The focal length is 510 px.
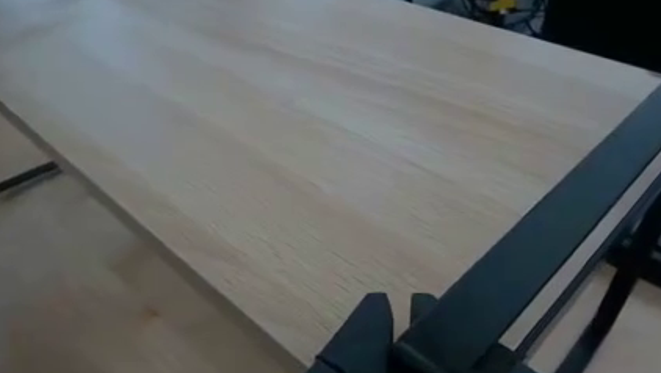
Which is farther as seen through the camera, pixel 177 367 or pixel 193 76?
pixel 177 367

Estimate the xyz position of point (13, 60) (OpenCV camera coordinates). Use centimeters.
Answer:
(-14.8, -5.9, 24.9)

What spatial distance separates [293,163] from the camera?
176 mm

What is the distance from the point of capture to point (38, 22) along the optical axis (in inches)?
11.26

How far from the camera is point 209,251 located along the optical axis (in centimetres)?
14.3

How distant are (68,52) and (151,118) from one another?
0.084 meters

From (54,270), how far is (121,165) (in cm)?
21.7

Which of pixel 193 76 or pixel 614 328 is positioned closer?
pixel 193 76

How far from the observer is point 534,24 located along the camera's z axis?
7.360ft

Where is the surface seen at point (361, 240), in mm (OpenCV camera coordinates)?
(9, 16, 146)

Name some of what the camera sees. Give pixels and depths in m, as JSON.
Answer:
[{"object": "black end rail", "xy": [450, 340], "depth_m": 0.076}]

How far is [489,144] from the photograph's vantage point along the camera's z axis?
180 millimetres

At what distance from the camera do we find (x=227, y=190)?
0.544ft

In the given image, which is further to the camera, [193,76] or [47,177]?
[47,177]

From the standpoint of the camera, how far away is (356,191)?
0.163 metres

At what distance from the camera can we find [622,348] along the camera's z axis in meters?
0.272

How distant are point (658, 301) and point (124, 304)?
330mm

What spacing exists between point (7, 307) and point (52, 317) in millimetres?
34
